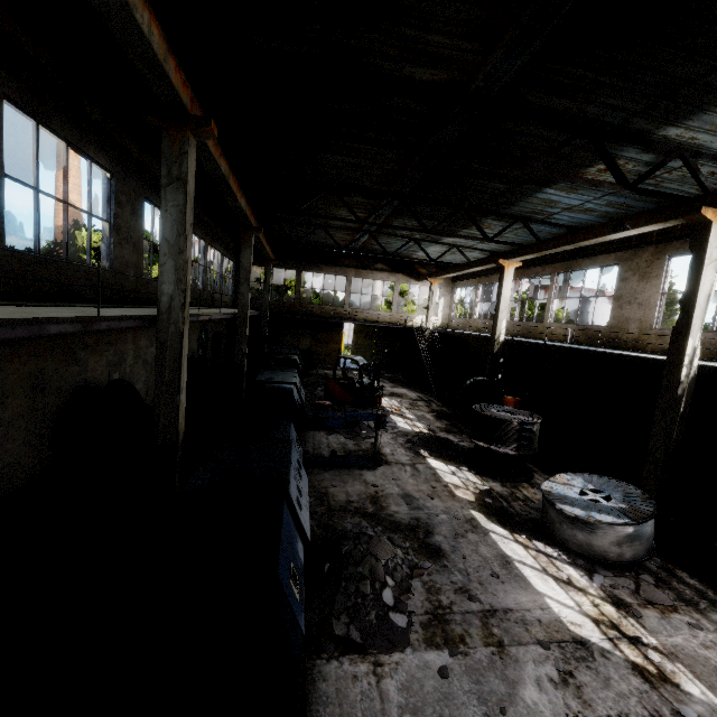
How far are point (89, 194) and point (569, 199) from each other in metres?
15.6

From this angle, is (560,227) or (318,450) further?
(560,227)

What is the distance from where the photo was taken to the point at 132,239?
11.1m

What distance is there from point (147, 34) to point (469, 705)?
9.41 m

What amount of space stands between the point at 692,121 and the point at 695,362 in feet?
18.7

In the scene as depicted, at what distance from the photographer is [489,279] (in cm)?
2500

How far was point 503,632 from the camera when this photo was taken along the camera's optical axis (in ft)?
17.4

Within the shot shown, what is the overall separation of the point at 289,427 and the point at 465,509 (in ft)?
15.5

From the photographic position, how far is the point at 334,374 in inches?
706

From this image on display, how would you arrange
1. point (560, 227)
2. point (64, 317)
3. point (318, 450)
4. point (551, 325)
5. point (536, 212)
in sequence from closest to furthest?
1. point (64, 317)
2. point (318, 450)
3. point (536, 212)
4. point (560, 227)
5. point (551, 325)

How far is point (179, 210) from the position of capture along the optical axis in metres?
6.84

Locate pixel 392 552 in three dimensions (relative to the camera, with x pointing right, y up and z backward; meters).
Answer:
(0.61, -3.44, -6.35)

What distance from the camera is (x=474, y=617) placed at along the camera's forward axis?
5.52m

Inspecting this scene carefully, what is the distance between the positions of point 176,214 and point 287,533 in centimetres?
604

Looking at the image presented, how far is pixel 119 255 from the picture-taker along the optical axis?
1041 cm

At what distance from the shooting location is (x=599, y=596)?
6242mm

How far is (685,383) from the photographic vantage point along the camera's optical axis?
30.1 feet

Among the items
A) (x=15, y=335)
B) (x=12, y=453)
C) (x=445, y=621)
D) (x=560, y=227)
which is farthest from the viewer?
(x=560, y=227)

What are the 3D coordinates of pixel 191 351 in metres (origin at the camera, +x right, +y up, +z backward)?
(-8.47, 0.37, -18.12)

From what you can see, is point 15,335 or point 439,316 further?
point 439,316

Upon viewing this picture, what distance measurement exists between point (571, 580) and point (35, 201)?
12690 mm

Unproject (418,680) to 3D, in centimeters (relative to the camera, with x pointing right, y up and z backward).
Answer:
(75, -401, -446)

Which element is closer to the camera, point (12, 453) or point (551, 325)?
point (12, 453)
